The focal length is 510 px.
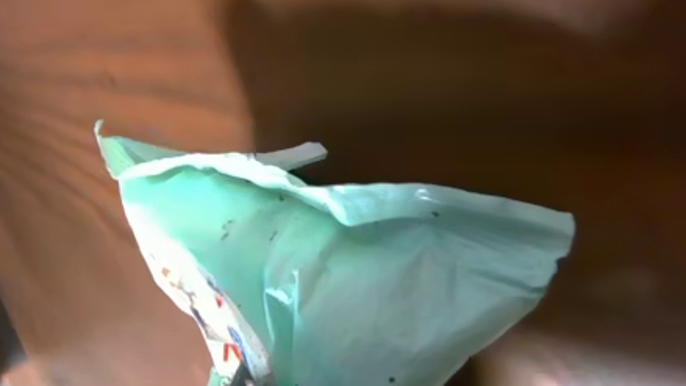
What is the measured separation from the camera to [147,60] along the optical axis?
0.431 feet

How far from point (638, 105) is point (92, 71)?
0.486 feet

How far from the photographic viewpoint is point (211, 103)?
0.392ft

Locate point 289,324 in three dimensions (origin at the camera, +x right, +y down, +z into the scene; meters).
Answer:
(-0.008, 0.020, 0.077)

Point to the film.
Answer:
[338,299]

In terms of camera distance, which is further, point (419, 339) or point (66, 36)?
point (66, 36)

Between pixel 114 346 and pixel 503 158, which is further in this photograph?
pixel 114 346

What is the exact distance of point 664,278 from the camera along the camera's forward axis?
0.069 meters

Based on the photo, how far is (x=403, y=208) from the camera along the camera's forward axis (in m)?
0.079

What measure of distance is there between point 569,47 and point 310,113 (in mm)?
48

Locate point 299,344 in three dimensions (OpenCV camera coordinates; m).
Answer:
(-0.006, 0.022, 0.074)

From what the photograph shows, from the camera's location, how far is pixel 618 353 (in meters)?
0.077

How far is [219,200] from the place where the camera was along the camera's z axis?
9.6 centimetres

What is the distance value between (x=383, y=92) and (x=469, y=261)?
0.031 meters

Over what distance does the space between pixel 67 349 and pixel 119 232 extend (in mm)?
196

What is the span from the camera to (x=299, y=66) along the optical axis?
97 mm

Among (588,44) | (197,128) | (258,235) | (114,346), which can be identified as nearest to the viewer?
(588,44)

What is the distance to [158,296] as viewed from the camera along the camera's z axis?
0.607 ft
